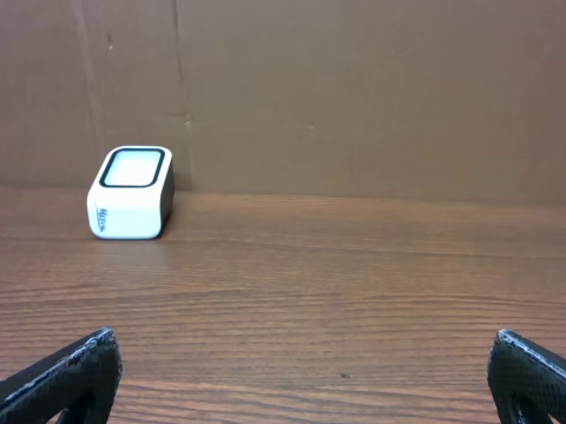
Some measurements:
Q1. how far away is point (552,138) from the camera in this shot
(A) 123 centimetres
(B) 58 centimetres
A1. (B) 58 centimetres

Q2. What is the distance between the camera and point (64,236)?
(A) 51 centimetres
(B) 91 centimetres
A2. (A) 51 centimetres

Q3. Measure how far point (280,84) and point (455,173) are from each other.
(A) 17 centimetres
(B) 32 centimetres
A3. (B) 32 centimetres

Q4. Is the separation between point (455,173) and the camera under 40 centimetres?
(A) Yes
(B) No
A4. (B) No

